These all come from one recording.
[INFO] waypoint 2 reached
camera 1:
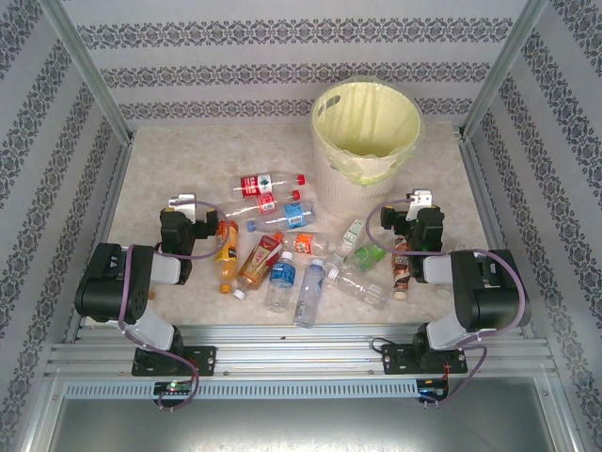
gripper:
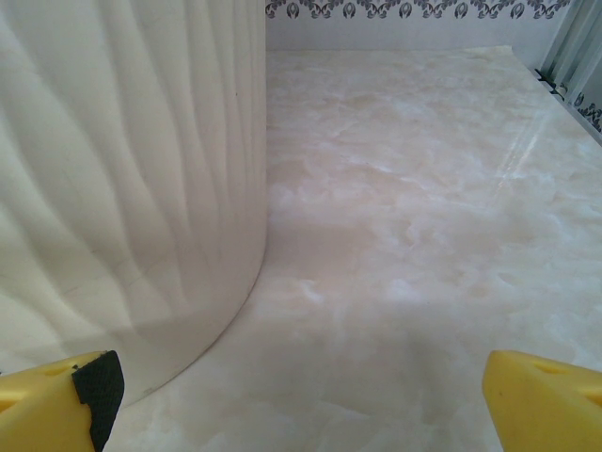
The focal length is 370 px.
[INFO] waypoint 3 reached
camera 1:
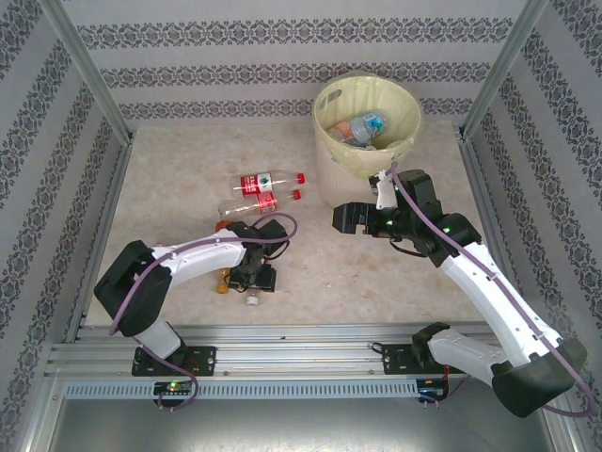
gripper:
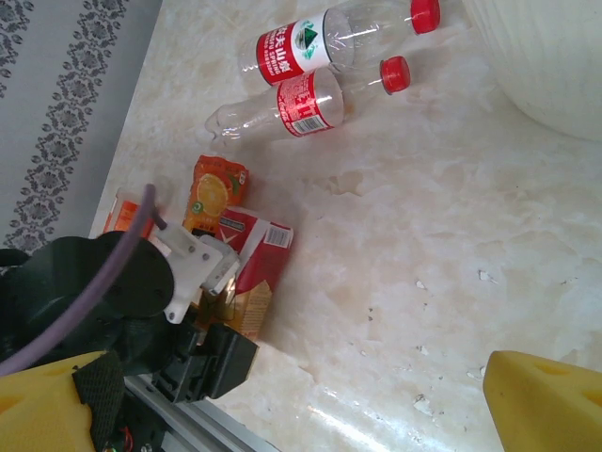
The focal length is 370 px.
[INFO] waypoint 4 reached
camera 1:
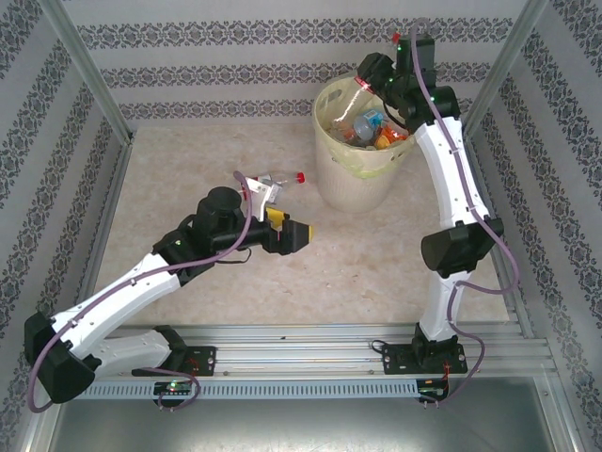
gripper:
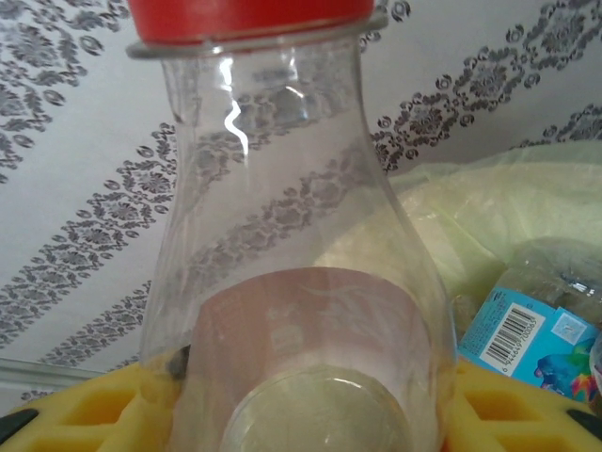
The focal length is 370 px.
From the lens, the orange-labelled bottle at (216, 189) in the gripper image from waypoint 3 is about 42.0 cm away.
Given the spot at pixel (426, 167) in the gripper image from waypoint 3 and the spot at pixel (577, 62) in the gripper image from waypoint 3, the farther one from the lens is the spot at pixel (426, 167) in the gripper image from waypoint 3.
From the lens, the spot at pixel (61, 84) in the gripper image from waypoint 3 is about 66.3 cm away.
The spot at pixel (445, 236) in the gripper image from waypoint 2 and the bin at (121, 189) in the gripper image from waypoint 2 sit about 19.3 cm from each other.
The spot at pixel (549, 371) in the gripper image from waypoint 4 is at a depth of 18.8 cm.
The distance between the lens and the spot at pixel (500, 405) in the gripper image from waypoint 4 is 7.1 cm.
